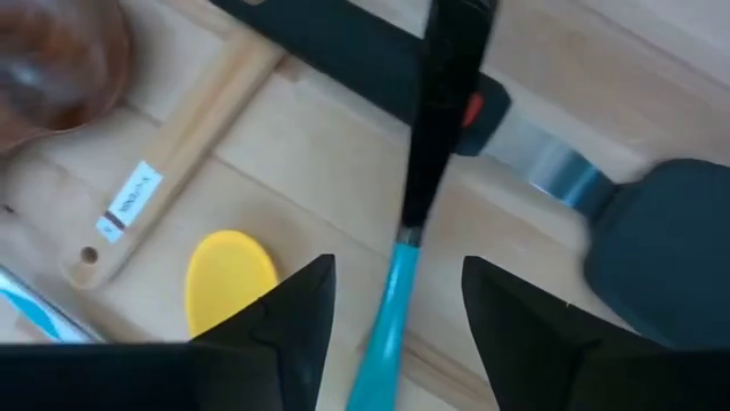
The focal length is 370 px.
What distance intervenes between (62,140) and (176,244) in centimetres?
7.1

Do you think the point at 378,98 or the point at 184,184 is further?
the point at 184,184

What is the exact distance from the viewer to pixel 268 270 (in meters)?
0.154

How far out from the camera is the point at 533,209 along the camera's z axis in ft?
0.496

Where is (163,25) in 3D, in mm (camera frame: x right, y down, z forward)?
(-86, -78, 156)

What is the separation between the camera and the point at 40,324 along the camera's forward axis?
170mm

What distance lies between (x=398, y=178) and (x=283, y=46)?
67mm

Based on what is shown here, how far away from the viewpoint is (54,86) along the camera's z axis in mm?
153

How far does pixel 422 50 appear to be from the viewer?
116 mm

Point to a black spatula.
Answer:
(662, 244)

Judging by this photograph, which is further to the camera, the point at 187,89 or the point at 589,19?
the point at 187,89

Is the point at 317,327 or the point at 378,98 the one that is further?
the point at 378,98

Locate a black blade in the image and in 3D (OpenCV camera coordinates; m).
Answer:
[439, 104], at (0.023, -0.033, 0.116)

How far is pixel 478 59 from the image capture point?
11.1cm

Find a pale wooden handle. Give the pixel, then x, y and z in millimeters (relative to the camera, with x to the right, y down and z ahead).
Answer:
[172,171], at (-85, -16, 162)

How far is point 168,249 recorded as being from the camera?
0.172 metres

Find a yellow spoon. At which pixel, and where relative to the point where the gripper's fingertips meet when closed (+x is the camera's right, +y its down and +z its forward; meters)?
(230,274), offset (-0.068, 0.010, 0.048)

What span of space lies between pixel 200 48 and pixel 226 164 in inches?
1.97

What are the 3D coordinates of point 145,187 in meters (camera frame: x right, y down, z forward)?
(-0.097, -0.009, 0.162)

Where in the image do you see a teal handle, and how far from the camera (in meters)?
[382,325], 0.152 meters

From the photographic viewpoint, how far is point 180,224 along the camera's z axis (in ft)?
0.555
